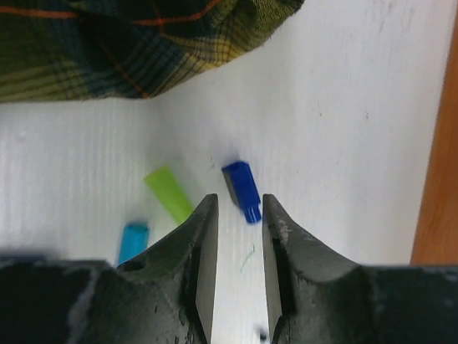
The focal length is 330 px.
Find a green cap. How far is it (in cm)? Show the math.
Pixel: (160, 180)
Edges: (161, 202), (179, 187)
Size in pixels = sqrt((179 - 161)**2 + (202 - 187)**2) = 23 px
Actual size ~ 1.0 cm
Depth = focal length * actual size / size in pixels = 330 * 1.0 / 23 = 14.3 cm
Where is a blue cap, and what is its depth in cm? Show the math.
Pixel: (238, 177)
Edges: (234, 163), (255, 223)
Size in pixels = sqrt((255 - 234)**2 + (223 - 163)**2) = 64 px
Actual size ~ 3.4 cm
Depth = focal length * actual size / size in pixels = 330 * 3.4 / 64 = 17.5 cm
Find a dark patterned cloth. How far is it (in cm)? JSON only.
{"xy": [68, 29], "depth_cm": 11.0}
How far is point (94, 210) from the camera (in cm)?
14.5
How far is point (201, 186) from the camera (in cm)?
16.3
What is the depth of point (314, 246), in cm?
8.9
